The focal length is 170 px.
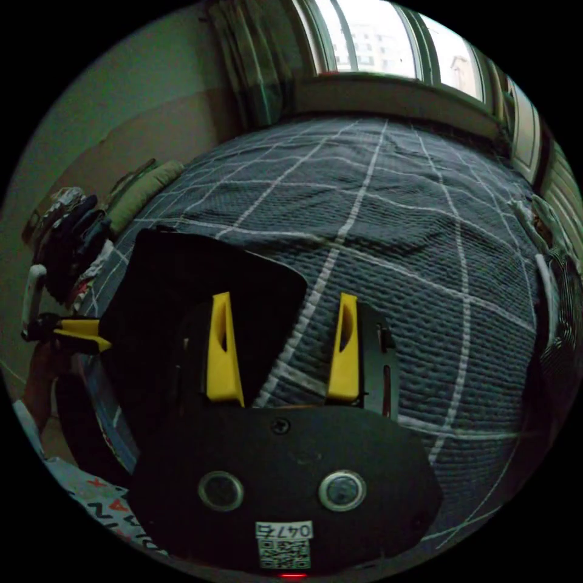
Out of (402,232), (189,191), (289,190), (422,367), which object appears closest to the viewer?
(422,367)

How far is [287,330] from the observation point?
19.1 centimetres

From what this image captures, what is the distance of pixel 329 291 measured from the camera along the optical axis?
208mm

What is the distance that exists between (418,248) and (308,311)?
197 millimetres

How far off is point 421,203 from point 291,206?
0.892 ft

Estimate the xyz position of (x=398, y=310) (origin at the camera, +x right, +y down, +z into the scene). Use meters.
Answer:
(0.124, 0.017, 0.180)

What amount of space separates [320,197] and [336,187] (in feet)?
0.18

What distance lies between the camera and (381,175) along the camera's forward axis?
33.2cm

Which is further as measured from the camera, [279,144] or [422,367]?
[279,144]

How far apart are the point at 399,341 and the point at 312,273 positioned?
13.6 centimetres

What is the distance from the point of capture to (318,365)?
0.553ft

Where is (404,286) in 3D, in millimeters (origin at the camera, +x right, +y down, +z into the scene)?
(142, -12, 193)

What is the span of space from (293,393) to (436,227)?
34.5 cm

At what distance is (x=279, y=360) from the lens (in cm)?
17.7

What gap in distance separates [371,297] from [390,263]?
0.06 metres

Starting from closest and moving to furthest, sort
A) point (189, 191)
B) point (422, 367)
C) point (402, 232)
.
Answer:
point (422, 367)
point (402, 232)
point (189, 191)

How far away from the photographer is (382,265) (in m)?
0.21

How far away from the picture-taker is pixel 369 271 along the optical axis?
8.31 inches

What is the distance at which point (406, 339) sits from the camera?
162mm

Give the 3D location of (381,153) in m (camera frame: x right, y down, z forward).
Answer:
(0.298, -0.481, 0.413)

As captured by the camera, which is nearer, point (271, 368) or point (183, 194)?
point (271, 368)

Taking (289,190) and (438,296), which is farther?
(289,190)

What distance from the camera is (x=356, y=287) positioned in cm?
20.3
